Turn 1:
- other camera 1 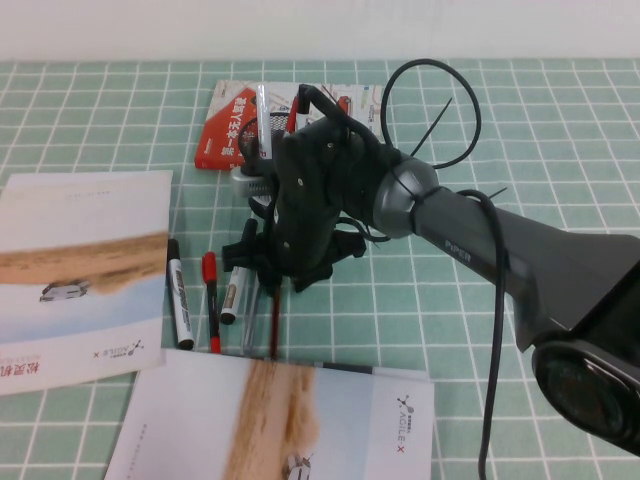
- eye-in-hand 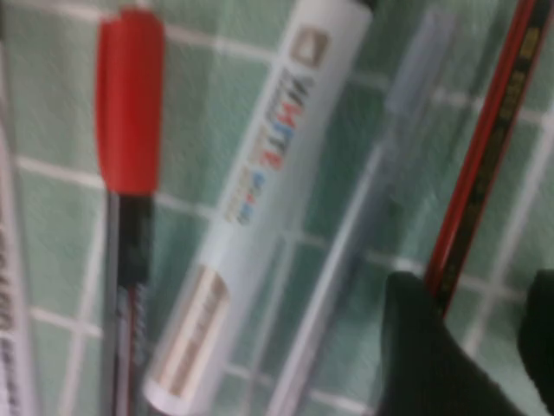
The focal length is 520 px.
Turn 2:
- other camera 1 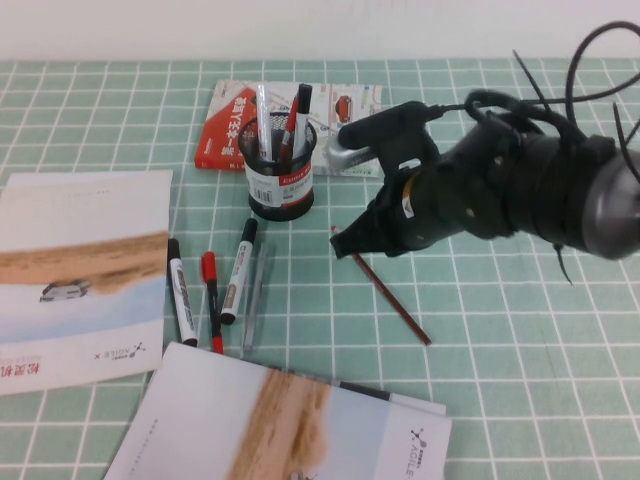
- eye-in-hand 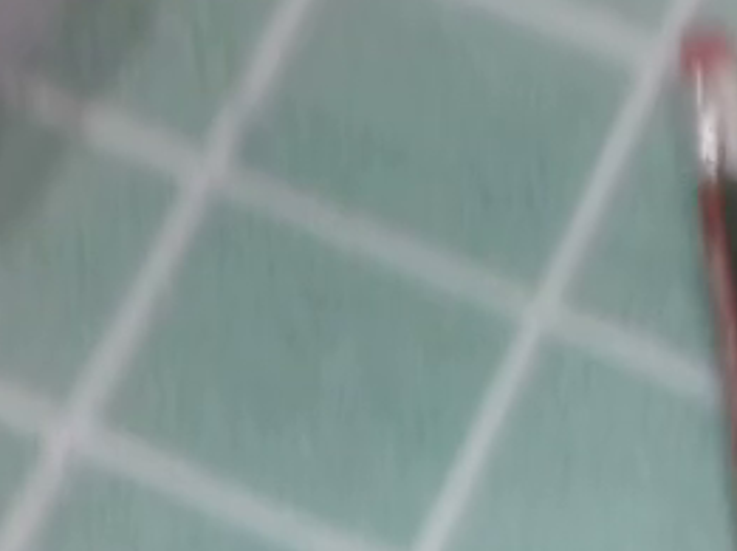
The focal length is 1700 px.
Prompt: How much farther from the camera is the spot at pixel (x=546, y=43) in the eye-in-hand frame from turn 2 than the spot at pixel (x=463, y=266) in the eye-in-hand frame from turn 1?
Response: 4.3 inches

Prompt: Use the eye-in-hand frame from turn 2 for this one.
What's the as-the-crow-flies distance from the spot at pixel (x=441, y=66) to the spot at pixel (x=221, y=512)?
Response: 2.7 inches

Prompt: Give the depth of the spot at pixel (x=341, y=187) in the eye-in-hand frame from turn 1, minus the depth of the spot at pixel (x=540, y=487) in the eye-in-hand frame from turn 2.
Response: -3.5 inches

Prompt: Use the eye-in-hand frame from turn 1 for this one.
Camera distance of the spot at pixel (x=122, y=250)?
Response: 5.3 inches

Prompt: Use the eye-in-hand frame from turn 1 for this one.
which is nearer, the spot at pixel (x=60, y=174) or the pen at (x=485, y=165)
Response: The pen at (x=485, y=165)

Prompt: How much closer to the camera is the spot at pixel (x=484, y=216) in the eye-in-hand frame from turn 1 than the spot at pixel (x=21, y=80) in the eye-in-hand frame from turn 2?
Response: 4.3 inches

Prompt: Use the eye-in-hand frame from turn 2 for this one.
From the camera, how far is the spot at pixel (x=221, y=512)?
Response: 8.7 inches

